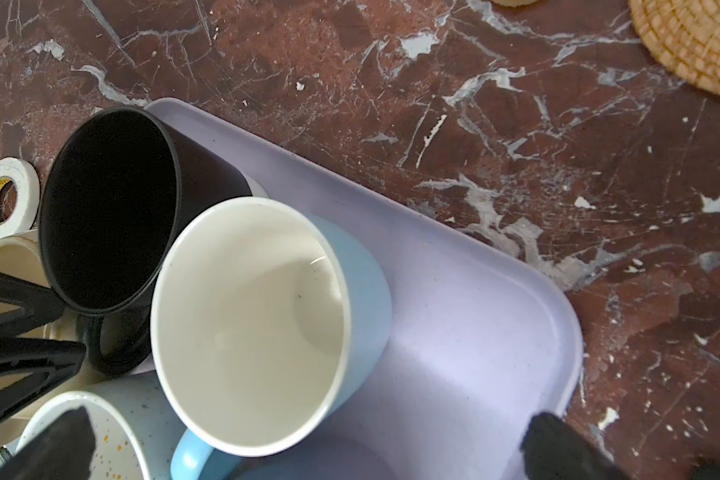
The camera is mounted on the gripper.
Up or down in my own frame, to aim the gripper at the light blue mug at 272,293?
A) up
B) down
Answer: B
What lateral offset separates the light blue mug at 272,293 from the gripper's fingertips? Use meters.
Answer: left: 0.012 meters
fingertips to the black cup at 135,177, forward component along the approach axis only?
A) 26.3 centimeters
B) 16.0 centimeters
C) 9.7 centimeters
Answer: B
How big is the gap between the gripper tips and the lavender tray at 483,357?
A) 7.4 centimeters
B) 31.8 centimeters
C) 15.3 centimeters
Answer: C
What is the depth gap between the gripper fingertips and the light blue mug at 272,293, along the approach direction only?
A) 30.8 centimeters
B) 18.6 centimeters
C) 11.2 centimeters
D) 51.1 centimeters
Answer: C
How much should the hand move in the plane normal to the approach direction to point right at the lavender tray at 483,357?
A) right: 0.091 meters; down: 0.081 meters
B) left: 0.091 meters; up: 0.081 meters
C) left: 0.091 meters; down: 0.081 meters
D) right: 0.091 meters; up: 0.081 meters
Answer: A
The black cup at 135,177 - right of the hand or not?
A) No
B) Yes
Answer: A
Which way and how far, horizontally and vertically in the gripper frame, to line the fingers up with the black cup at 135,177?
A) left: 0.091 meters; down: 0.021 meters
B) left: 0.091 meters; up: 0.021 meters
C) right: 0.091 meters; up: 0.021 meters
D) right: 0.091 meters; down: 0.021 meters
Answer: A
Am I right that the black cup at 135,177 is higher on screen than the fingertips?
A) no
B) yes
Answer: B
